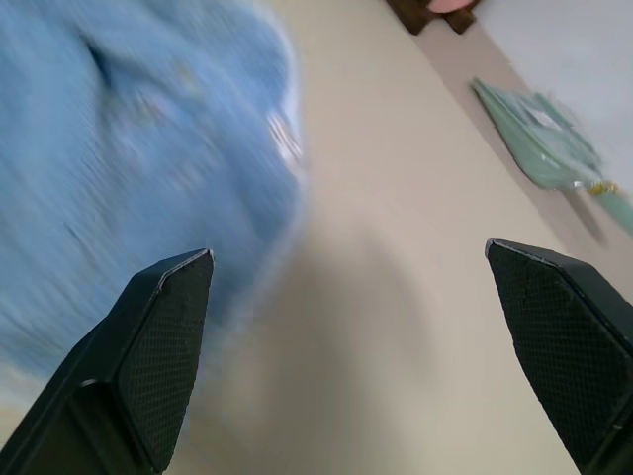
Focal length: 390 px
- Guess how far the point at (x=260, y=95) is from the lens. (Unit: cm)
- The point at (x=260, y=95) sits about 18.0 centimeters away.
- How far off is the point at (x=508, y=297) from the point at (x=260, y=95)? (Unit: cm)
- Around 13.8 centimeters.
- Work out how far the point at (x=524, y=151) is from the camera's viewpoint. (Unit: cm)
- 37.5 centimeters.
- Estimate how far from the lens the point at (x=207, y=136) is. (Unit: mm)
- Its depth is about 152 millimeters.
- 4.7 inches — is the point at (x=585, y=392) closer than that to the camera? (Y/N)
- Y
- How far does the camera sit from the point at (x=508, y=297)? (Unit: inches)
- 3.6 inches.
